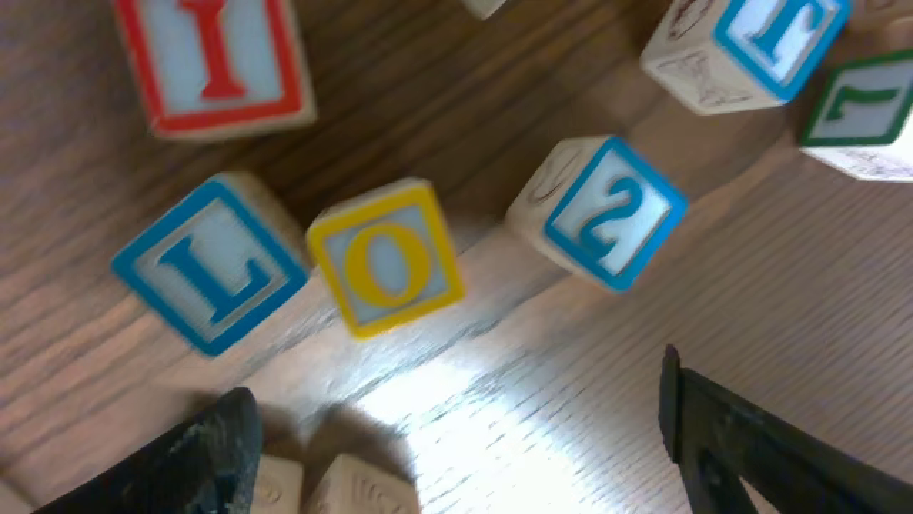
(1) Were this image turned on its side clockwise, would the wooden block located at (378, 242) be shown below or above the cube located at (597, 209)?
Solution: Above.
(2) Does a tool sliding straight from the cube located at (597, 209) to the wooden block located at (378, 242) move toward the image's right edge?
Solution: No.
